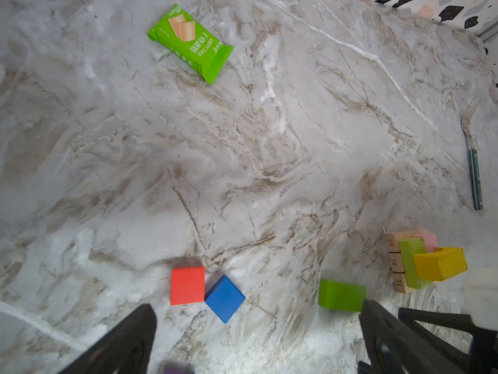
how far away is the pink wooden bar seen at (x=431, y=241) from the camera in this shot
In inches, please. 11.9
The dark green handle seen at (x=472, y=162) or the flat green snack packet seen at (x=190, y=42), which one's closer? flat green snack packet
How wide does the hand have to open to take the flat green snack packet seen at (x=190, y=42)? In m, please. 0.046
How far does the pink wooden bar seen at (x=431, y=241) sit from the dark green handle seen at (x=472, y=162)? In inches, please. 9.7
